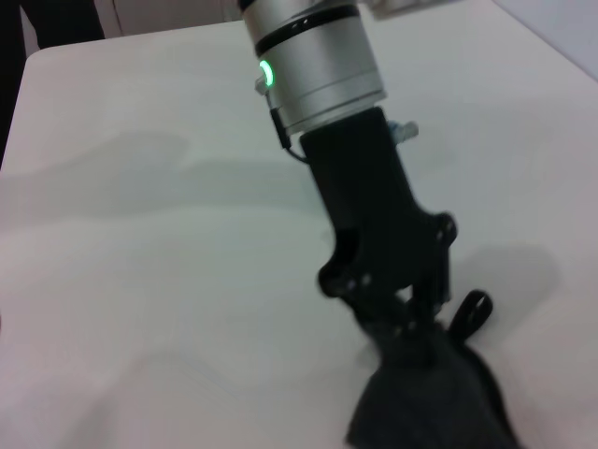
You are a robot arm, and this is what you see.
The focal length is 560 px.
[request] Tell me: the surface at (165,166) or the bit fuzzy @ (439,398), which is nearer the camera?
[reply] the bit fuzzy @ (439,398)
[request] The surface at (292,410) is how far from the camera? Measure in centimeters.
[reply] approx. 33.4 centimeters
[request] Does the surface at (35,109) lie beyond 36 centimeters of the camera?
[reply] yes
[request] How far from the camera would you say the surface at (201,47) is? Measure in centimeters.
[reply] approx. 66.9 centimeters
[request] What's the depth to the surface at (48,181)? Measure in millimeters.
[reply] approx. 493 millimeters
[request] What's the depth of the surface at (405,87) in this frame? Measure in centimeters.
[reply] approx. 59.4 centimeters
